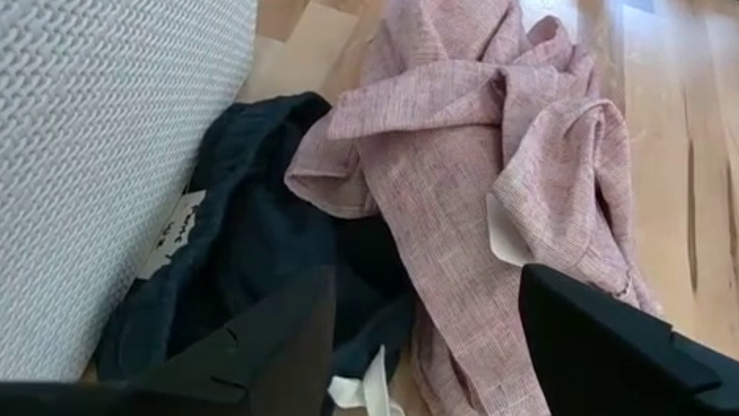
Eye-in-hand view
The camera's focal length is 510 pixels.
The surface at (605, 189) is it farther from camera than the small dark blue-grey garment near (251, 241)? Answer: No
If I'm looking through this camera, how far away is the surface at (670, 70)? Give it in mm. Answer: 449 millimeters
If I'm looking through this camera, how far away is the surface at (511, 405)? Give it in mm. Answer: 175 millimeters
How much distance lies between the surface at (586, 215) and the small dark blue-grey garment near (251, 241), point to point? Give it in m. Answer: 0.155 meters
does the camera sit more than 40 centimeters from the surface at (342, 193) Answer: No
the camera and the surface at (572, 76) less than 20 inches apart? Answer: Yes
